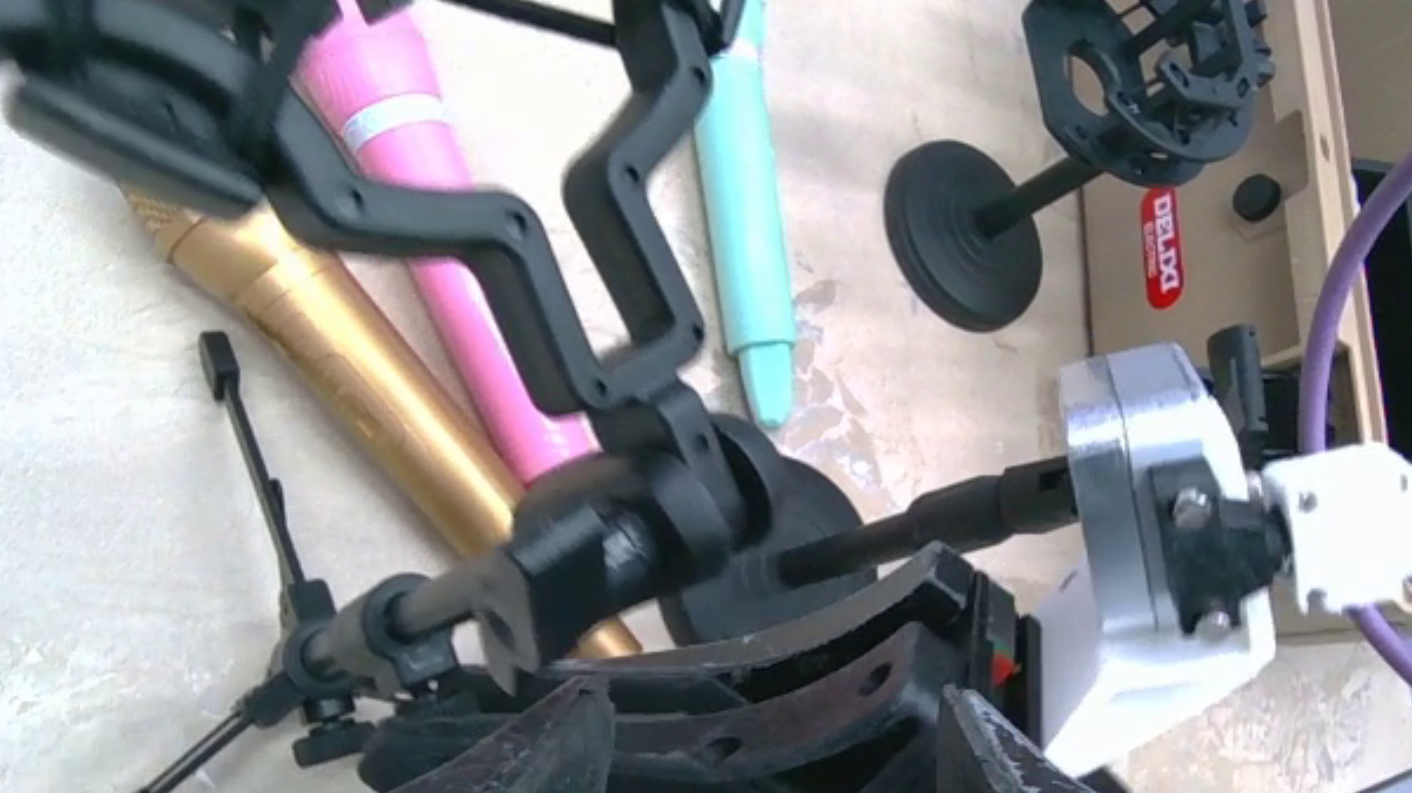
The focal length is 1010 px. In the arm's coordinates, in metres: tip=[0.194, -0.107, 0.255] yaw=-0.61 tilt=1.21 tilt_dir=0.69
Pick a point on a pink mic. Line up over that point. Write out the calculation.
Pink mic: at (368, 67)
Where the gripper would land: (377, 770)
Offset right in the image ≈ -0.042 m
Offset up in the image ≈ 0.234 m
Image right, in the arm's axes = (cos(yaw), sin(yaw)) = (cos(-0.61), sin(-0.61)) = (0.820, -0.573)
Image up, in the arm's axes = (-sin(yaw), cos(yaw)) = (0.573, 0.820)
Move = offset right · image right + offset up · image up = -0.042 · (0.820, -0.573) + 0.234 · (0.573, 0.820) = (0.100, 0.216) m
New position = tip + move = (0.194, -0.107) + (0.100, 0.216) = (0.294, 0.109) m
Length of the move = √(0.100² + 0.216²) = 0.238 m
Lined up before the move (within 0.02 m)? 0.238 ≥ 0.02, so no
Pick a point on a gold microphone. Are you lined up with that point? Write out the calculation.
Gold microphone: at (283, 281)
Where the gripper would land: (377, 770)
Offset right in the image ≈ -0.056 m
Offset up in the image ≈ 0.148 m
Image right, in the arm's axes = (cos(yaw), sin(yaw)) = (cos(-0.61), sin(-0.61)) = (0.820, -0.573)
Image up, in the arm's axes = (-sin(yaw), cos(yaw)) = (0.573, 0.820)
Move = offset right · image right + offset up · image up = -0.056 · (0.820, -0.573) + 0.148 · (0.573, 0.820) = (0.039, 0.153) m
New position = tip + move = (0.194, -0.107) + (0.039, 0.153) = (0.233, 0.046) m
Length of the move = √(0.039² + 0.153²) = 0.158 m
Lined up (within 0.02 m)? 0.158 ≥ 0.02, so no
